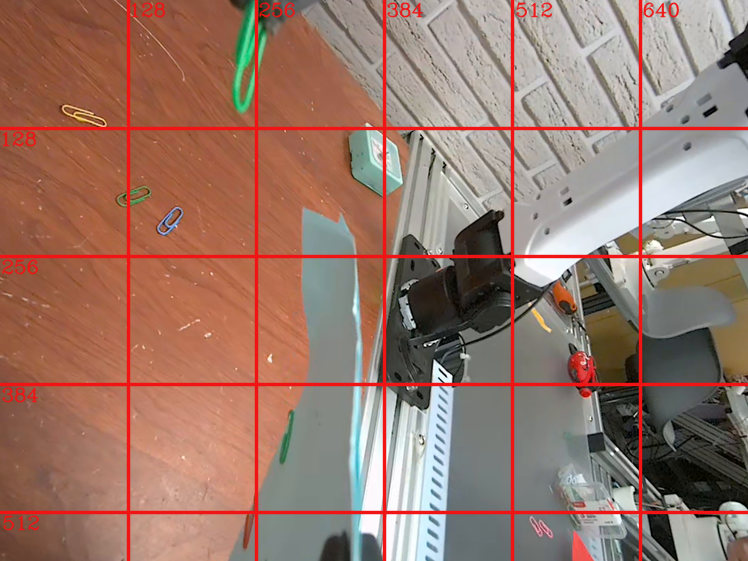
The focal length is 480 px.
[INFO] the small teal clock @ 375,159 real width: 0.078 metres
